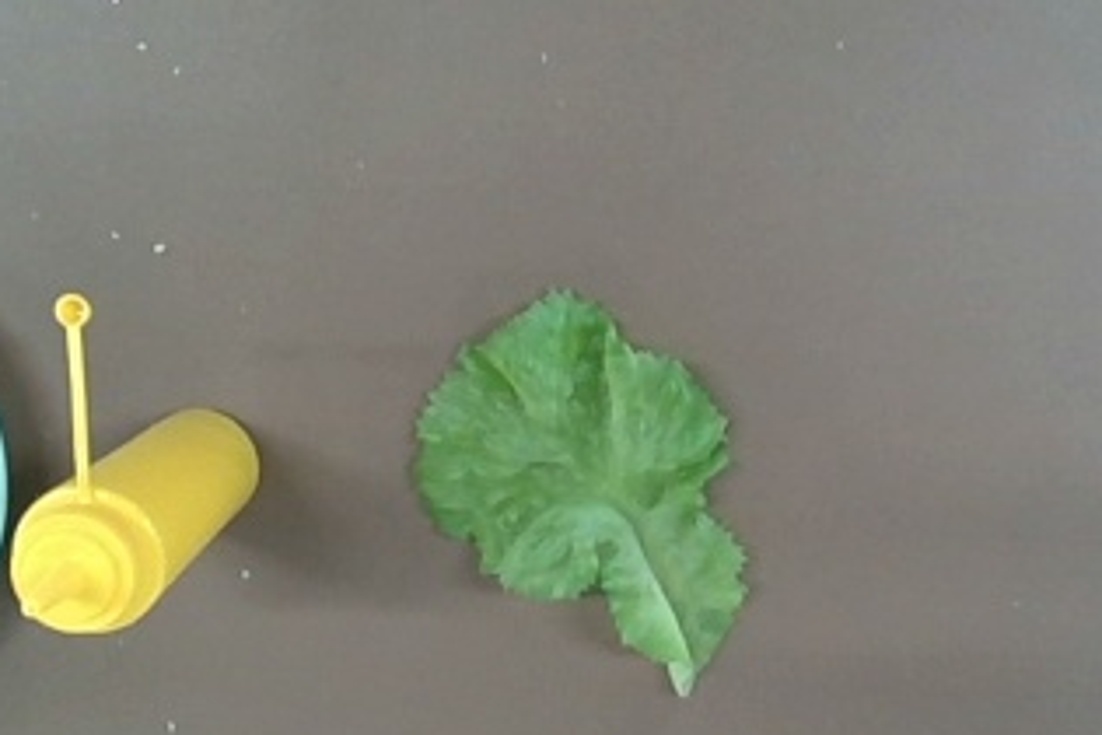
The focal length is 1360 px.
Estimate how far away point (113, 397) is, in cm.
54.8
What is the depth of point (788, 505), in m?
0.555
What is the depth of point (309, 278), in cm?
53.8
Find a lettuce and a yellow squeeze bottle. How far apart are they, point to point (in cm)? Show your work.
Lettuce: at (568, 446), depth ≈ 54.2 cm
Yellow squeeze bottle: at (110, 533), depth ≈ 40.8 cm
Offset in the image plane ≈ 14.3 cm
Depth offset = 54.2 − 40.8 = 13.4 cm
Total distance = √(offset in the image plane² + depth offset²) = √(14.3² + 13.4²) = 19.6 cm
